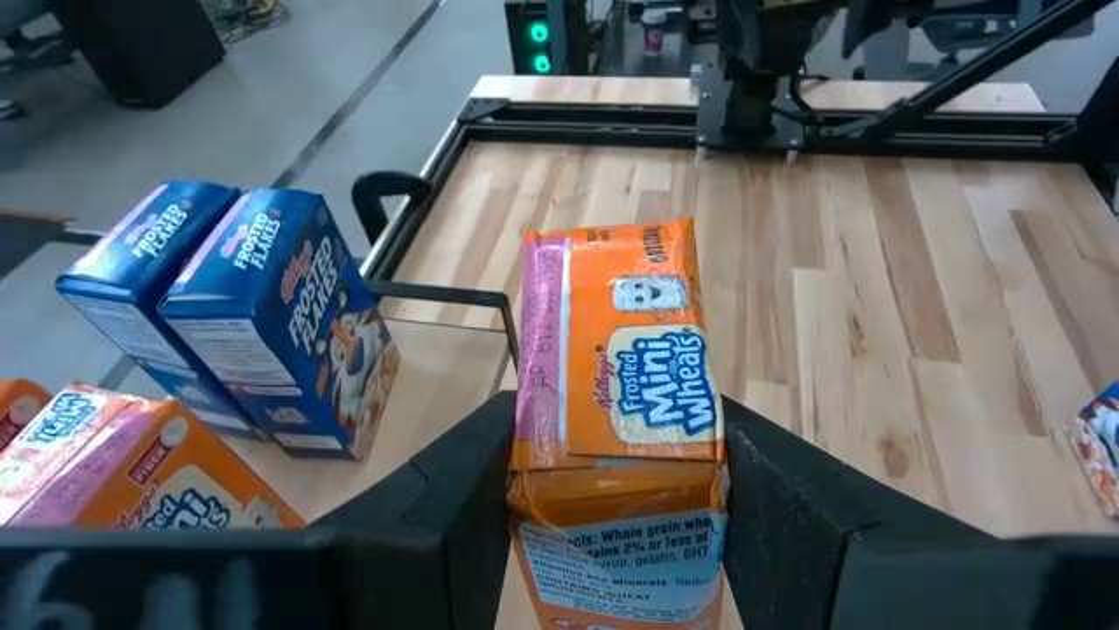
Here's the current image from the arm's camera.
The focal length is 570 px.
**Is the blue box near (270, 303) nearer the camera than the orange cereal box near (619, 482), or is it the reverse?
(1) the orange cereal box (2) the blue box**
1

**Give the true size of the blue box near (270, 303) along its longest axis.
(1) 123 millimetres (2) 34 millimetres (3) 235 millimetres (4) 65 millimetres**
1

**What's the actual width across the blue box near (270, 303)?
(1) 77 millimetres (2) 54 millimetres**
1

